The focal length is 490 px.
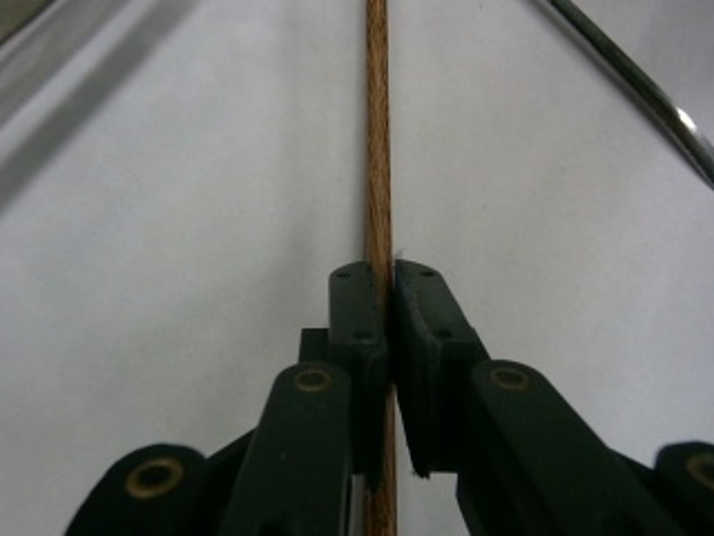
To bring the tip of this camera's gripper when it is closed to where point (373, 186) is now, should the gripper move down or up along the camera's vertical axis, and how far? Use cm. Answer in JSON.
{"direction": "up", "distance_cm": 2.9}

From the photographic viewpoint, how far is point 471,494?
67 millimetres

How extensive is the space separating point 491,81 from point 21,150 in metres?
0.13

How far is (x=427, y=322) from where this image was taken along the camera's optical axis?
7.9cm

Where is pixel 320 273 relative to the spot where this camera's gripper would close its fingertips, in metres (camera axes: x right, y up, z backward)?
(-0.016, 0.006, -0.013)

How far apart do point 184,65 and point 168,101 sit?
1.1 cm

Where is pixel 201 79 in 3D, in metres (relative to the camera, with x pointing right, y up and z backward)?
(-0.041, 0.050, -0.126)

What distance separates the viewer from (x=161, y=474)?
2.16 inches

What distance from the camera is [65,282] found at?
0.358 feet

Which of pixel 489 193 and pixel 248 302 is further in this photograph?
pixel 489 193

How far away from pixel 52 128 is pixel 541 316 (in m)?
0.14

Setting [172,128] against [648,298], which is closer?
[172,128]

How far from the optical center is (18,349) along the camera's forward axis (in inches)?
4.10

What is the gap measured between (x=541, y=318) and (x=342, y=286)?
0.255 ft

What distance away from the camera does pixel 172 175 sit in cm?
12.0

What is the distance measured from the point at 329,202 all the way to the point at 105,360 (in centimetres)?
6.7

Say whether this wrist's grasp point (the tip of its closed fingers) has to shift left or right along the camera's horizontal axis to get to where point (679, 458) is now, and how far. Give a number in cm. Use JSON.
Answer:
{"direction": "right", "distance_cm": 3.0}

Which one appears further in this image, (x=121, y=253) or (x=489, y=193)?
(x=489, y=193)

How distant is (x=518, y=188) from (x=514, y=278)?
0.03 metres

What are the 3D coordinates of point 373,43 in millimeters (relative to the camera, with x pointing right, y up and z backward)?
(5, 65, -141)

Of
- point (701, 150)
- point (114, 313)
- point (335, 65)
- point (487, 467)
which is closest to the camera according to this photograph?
point (487, 467)

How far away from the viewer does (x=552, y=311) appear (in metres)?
0.14

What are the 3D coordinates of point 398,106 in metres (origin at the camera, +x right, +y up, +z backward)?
(0.012, 0.047, -0.142)

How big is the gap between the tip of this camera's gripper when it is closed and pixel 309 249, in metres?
0.03

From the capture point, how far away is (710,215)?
0.556ft

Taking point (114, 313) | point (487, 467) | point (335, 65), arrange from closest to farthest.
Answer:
point (487, 467), point (114, 313), point (335, 65)

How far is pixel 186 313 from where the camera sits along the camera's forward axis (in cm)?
11.6
